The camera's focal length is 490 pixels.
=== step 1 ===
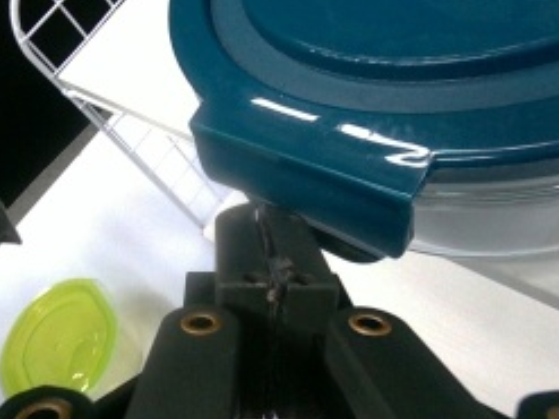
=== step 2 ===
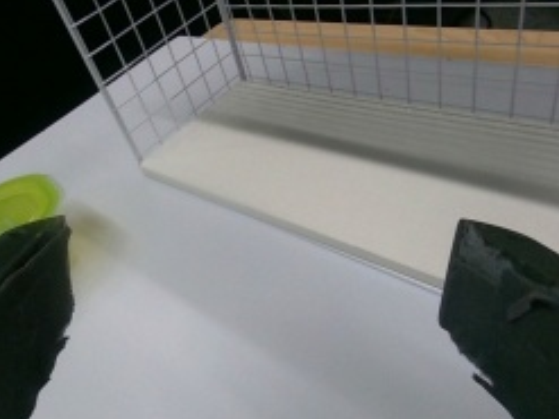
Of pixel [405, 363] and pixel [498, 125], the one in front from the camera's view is pixel [405, 363].
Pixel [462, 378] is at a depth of 257 millimeters.
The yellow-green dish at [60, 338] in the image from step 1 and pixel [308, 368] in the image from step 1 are 320 millimeters apart.
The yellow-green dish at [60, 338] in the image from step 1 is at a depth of 347 millimeters.
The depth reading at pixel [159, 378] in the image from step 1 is 59 millimeters.
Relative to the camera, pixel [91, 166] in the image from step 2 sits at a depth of 497 millimeters.
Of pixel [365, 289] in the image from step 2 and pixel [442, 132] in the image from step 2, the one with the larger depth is pixel [442, 132] in the image from step 2.
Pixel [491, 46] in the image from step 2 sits 479 millimeters from the camera.
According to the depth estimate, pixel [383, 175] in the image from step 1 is 91 millimeters from the camera.
